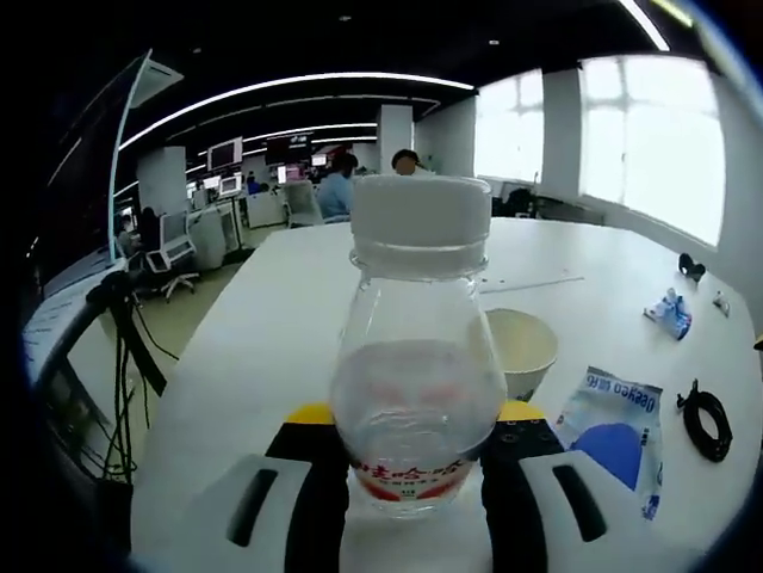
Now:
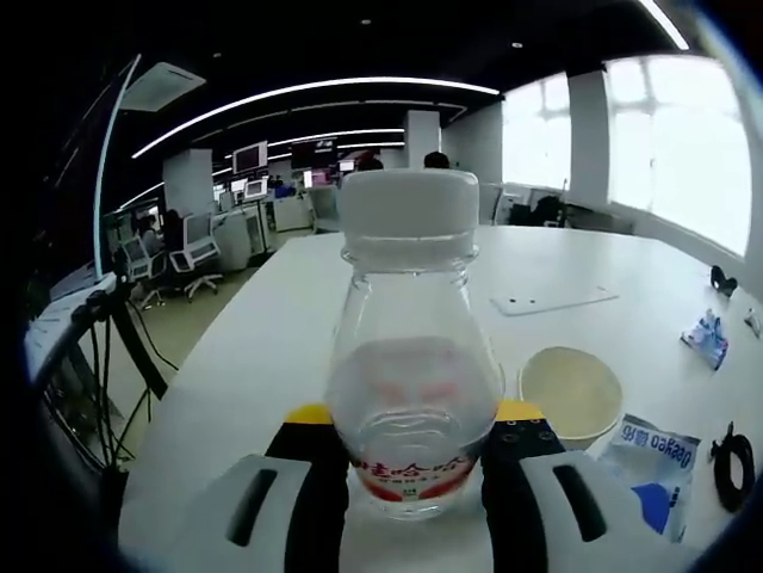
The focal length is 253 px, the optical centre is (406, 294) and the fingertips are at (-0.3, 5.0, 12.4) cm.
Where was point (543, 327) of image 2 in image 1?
[513, 303]
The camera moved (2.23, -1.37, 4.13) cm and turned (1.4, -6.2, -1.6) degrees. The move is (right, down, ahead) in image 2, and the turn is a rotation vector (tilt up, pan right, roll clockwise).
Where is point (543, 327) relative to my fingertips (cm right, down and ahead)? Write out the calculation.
In image 1: (513, 303)
Lens distortion: too large to triangulate
Depth by eye: about 29.8 cm
Right of the camera: about 18.1 cm
Down from the camera: about 4.4 cm
From the fingertips = (right, down, depth) - fingertips = (18.1, 4.4, 29.8) - (-0.3, 5.0, 12.4) = (18.4, -0.6, 17.4) cm
Between the fingers? no
